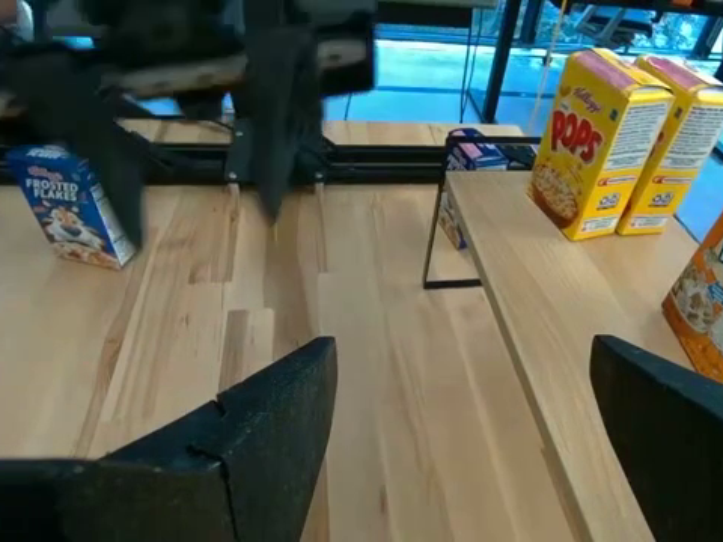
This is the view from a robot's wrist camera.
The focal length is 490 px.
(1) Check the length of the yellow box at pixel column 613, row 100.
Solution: 0.128 metres
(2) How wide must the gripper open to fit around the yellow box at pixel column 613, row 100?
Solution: 0.076 metres
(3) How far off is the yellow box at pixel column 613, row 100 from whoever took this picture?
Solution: 0.318 metres
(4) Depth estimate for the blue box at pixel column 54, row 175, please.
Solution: 0.430 metres
